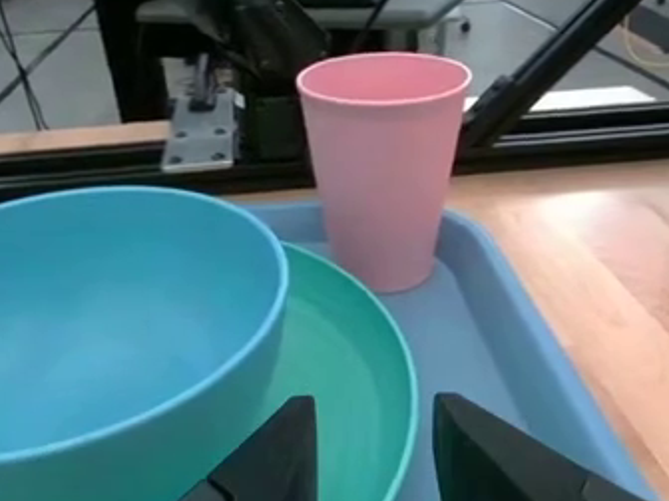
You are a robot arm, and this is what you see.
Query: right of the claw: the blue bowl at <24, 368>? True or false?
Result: False
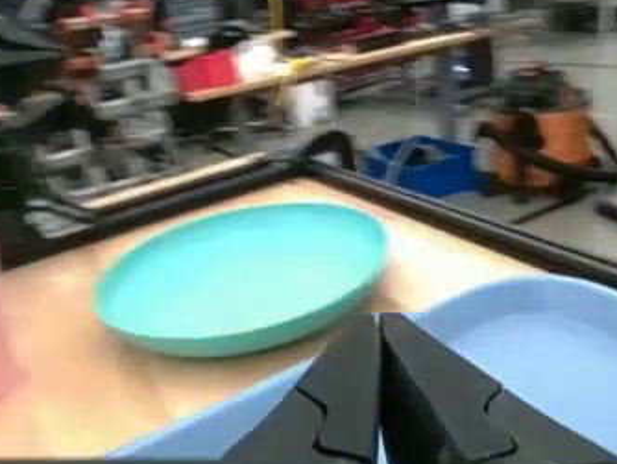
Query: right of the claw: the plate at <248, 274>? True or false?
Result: False
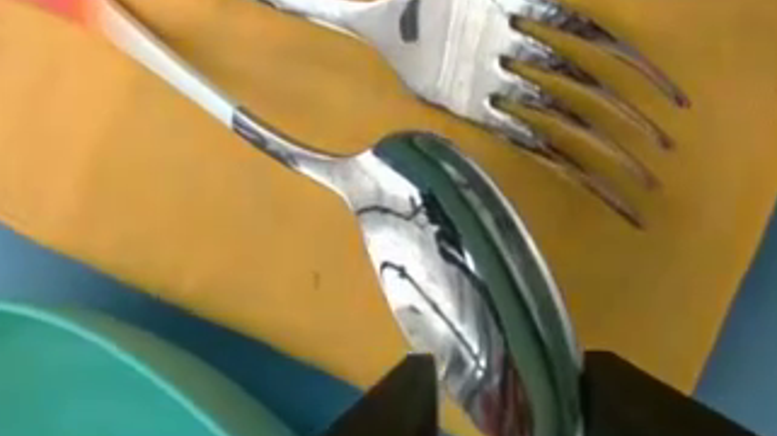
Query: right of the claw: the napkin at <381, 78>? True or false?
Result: False
